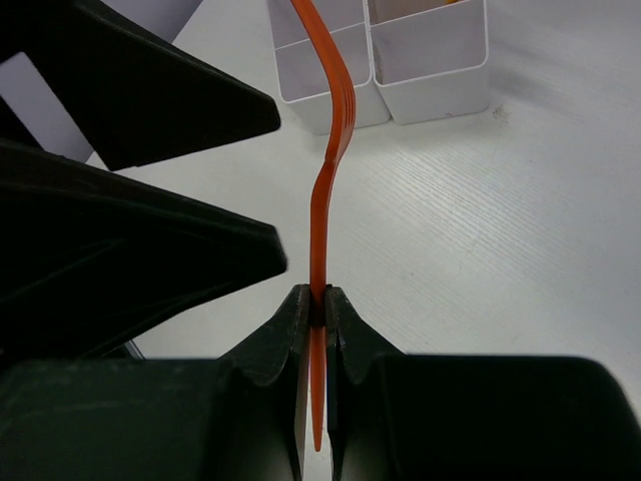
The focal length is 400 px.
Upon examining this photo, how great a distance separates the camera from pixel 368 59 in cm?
38.3

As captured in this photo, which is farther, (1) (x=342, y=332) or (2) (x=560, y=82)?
(2) (x=560, y=82)

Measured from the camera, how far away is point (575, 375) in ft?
0.107

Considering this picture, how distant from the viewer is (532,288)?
319mm

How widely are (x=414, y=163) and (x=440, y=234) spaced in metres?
0.077

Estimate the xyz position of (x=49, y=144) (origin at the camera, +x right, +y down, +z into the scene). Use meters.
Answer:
(-0.408, -0.143, 0.595)

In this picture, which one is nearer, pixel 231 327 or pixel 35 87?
pixel 231 327

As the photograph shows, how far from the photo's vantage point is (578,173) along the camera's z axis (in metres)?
0.326

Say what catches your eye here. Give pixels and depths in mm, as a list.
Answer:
- white tray (431, 90): 343 mm

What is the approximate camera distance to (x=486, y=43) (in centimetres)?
30.6

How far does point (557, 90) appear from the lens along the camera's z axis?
1.147 feet

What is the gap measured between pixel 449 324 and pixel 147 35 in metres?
0.301

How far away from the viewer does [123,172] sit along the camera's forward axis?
0.561m

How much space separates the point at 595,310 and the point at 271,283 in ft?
0.942

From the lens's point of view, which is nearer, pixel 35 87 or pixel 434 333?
pixel 434 333

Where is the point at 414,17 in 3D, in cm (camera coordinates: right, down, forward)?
(8.1, -18.3, 32.4)

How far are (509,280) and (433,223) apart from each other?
8.1cm

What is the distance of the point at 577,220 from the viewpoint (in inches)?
12.51
